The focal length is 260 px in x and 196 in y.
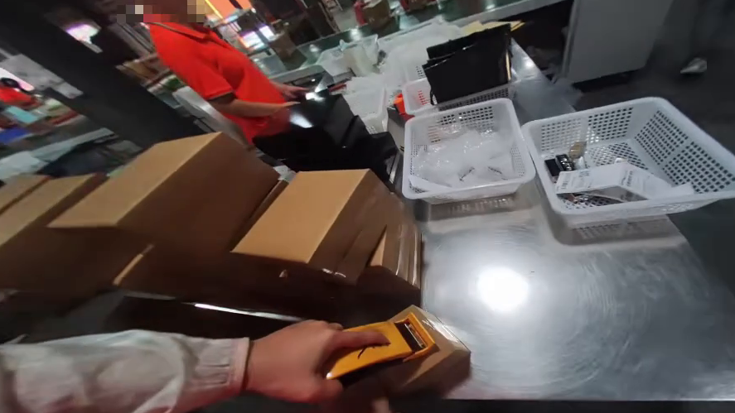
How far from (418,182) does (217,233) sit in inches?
17.11

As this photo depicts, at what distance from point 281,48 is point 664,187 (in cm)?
281.8

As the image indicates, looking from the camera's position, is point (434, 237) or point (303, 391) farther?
point (434, 237)

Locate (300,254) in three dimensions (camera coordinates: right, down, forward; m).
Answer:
(-0.075, 0.074, 0.323)

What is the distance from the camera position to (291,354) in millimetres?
244

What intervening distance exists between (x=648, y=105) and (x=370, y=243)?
2.405ft

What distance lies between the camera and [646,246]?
1.301 ft

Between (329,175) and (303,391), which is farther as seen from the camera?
(329,175)

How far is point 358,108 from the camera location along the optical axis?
1376 mm

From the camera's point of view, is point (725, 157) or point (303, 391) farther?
point (725, 157)

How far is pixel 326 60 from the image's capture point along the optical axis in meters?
1.869

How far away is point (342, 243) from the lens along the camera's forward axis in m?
0.379

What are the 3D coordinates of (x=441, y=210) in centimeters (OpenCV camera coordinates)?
(20.8, 1.4, 72.4)

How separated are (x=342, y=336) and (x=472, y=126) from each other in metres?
0.788

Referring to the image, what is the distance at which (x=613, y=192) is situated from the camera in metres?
0.471

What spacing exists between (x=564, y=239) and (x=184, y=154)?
26.69 inches

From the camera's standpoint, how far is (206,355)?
0.232m

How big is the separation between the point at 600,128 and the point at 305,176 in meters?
0.710

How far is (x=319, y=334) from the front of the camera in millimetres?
261

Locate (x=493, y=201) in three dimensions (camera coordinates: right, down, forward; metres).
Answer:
(0.327, -0.021, 0.645)

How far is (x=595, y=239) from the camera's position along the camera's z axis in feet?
1.501
